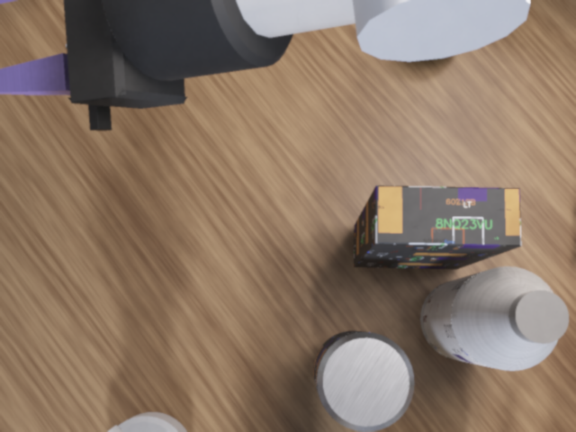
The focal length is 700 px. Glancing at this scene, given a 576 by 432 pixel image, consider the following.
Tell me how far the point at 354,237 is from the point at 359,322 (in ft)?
0.240

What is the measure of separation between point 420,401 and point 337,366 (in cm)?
14.8

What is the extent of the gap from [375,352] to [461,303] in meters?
0.066

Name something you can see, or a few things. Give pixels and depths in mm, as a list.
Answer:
- bottle [495, 319]: 424 mm
- box [436, 227]: 429 mm
- can [364, 380]: 469 mm

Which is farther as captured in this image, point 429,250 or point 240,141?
point 240,141

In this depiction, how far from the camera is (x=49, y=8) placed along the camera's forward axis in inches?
25.36

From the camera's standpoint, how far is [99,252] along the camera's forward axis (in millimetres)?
608

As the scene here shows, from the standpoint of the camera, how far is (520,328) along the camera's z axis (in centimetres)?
39.3

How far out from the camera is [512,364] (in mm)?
442

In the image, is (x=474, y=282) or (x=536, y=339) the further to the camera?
(x=474, y=282)

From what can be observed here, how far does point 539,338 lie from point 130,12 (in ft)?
0.912

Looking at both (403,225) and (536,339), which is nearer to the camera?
(536,339)

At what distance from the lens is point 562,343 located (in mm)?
590

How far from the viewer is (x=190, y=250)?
607 millimetres

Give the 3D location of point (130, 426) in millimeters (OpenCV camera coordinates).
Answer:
(-125, 166, 551)

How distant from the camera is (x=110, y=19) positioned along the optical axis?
280mm

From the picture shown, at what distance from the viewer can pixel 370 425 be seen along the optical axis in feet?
1.523

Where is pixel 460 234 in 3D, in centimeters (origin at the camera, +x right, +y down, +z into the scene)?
(10.6, 1.1, 42.8)
